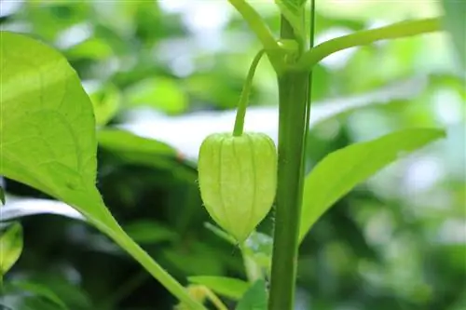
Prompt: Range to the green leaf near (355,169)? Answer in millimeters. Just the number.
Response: 407

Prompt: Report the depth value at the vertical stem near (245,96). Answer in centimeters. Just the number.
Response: 34.9

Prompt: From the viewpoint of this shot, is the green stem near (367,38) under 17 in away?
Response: yes

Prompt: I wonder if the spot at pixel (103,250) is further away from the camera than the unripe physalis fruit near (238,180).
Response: yes

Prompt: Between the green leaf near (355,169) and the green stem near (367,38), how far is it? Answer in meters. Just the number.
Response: 0.070

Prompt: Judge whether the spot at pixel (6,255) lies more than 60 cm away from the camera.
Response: no

